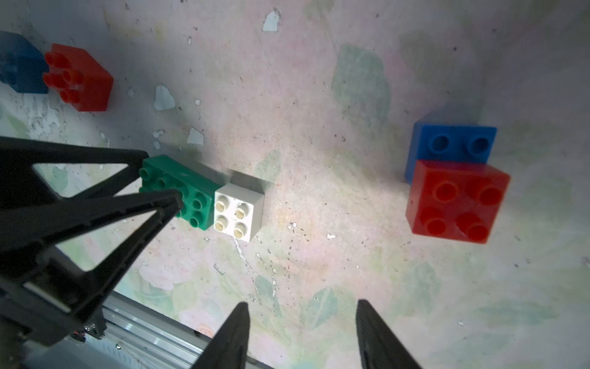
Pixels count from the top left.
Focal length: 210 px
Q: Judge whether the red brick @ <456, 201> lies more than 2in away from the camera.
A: Yes.
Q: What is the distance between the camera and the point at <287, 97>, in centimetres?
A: 13.7cm.
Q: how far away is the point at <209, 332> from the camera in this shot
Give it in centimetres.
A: 24.8cm.
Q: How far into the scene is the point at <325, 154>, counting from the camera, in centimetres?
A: 14.2cm.
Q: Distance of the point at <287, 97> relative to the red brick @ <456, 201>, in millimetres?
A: 108mm.
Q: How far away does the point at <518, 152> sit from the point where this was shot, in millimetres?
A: 112mm.
